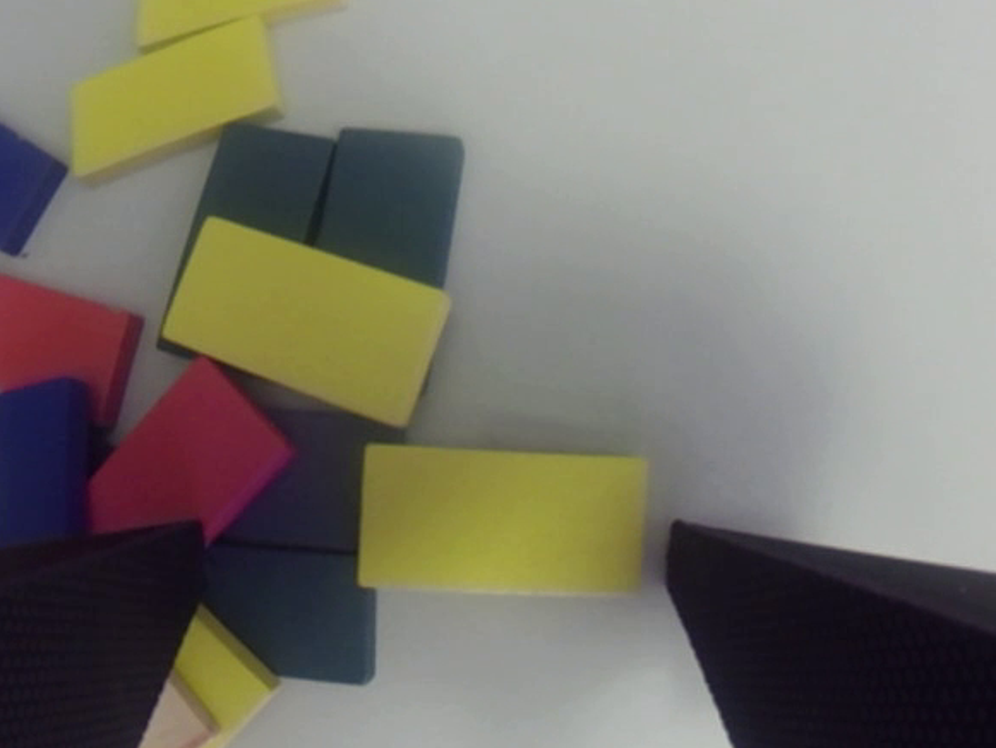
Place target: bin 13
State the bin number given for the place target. Bin 13
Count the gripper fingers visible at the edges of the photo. There are two gripper fingers visible.
Work out how long the yellow brick at (503, 518) is. Measure in cm. Tell me briefly. Around 4.2 centimetres, longest side.
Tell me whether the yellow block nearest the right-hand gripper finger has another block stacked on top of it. No, nothing is on it.
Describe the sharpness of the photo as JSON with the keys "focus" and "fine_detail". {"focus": "slightly soft", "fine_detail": "limited"}
